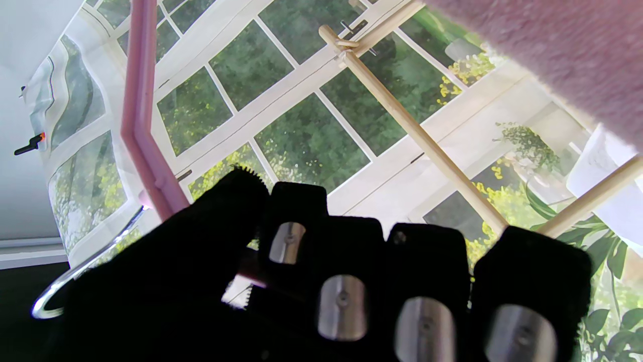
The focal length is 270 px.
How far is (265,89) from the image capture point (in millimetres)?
635

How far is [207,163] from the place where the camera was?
2.065ft

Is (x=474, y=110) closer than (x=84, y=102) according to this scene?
Yes

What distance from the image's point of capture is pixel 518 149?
473 mm

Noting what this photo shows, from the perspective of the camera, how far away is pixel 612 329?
0.398m

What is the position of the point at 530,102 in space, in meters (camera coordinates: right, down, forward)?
(0.359, -0.142, 0.486)

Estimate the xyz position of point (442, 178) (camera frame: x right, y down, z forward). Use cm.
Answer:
(20.7, -0.7, 49.8)

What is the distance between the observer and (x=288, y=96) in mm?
613

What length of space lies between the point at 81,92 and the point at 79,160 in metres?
0.229

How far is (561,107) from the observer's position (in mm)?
475

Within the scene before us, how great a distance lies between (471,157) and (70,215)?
3.005 feet

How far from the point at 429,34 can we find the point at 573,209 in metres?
0.445

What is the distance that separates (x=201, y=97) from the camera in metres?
0.686

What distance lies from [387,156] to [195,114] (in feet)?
1.578

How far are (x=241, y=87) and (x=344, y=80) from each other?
255mm

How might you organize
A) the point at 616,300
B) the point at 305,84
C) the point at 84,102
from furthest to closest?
the point at 84,102 → the point at 305,84 → the point at 616,300

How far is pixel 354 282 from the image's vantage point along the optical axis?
0.065 meters

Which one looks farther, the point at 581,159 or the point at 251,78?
the point at 251,78

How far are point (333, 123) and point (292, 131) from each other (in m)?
0.090

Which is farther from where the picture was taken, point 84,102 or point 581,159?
point 84,102

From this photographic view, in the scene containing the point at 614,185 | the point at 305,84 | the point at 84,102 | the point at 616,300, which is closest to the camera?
the point at 614,185

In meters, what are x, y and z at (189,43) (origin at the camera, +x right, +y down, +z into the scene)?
(-0.378, -0.376, 0.740)

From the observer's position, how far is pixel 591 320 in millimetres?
410
